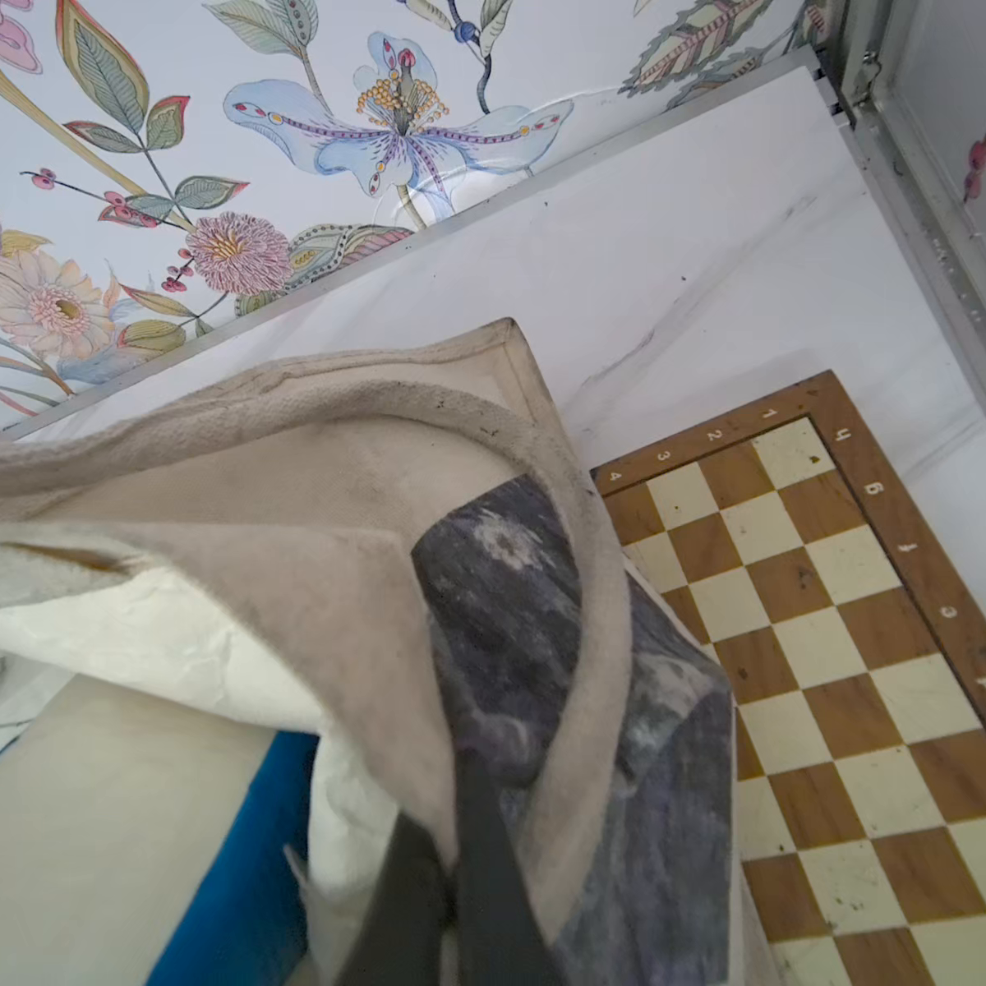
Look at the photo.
How far do I shift left or right to line up with the wooden chessboard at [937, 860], in cm? Just the number. Count left as positive.
Answer: -17.9
How far past the fingertips, in the pointing direction, is the wooden chessboard, in cm? Just the number.
Answer: 6.0
How far up or down in the gripper frame must the TCP shift to be aligned with the wooden chessboard, in cm? Just the number. Positive means up.
Answer: -12.0
